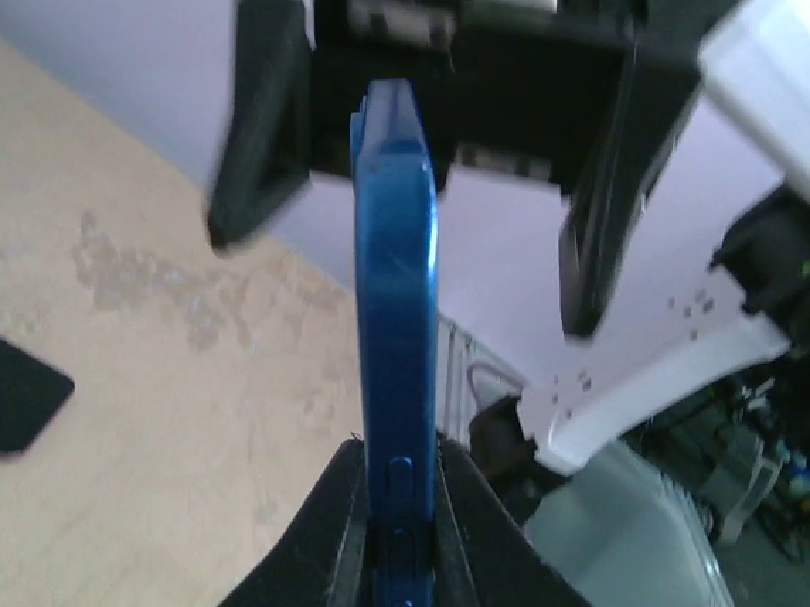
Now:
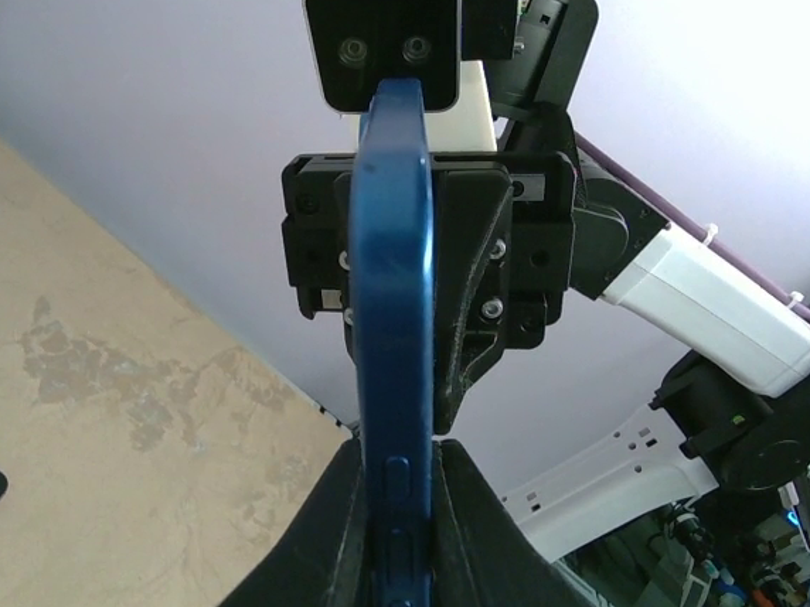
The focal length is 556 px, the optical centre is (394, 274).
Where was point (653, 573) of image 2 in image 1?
[720, 459]
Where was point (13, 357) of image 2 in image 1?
[65, 269]
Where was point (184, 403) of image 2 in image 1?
[236, 308]
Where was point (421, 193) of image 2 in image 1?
on the gripper
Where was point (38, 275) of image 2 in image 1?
[80, 190]
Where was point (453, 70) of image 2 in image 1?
moved
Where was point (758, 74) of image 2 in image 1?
out of view
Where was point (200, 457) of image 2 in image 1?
[256, 357]
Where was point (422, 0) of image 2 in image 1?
moved
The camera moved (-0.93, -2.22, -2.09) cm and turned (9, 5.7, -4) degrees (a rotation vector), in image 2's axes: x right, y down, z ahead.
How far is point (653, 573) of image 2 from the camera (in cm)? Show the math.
In image 1: (720, 459)
Lens distortion: small
Corrected for the turn = (720, 459) rotated by (-9, -5.7, 4) degrees = (652, 571)
Shift in y = 571 - 573 = -2 px, too small to triangulate
Estimated depth ≈ 173.6 cm
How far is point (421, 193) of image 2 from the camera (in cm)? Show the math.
In image 1: it moves with the camera, so can't triangulate
Estimated depth ≈ 5.1 cm
